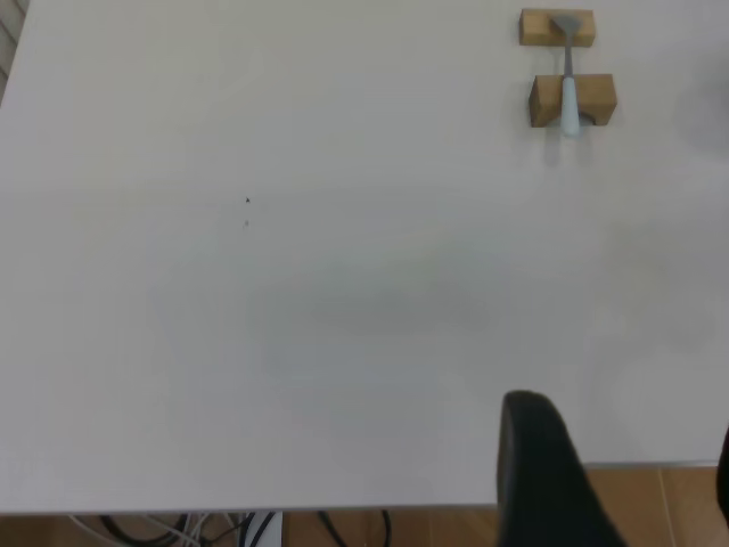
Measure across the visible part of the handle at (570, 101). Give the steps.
True size ≈ 4.9 cm
Opposite edges: (570, 76), (570, 136)
Size in the image = 136 - 76 = 60 px
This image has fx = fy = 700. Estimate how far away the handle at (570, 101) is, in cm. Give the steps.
Distance = focal length · true size / size in the image = 700 · 4.9 / 60 = 57.2 cm
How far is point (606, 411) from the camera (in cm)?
47.9
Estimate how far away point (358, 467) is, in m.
0.468
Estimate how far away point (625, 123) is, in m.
0.579
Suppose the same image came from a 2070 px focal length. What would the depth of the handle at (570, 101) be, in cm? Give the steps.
Distance = focal length · true size / size in the image = 2070 · 4.9 / 60 = 169.1 cm
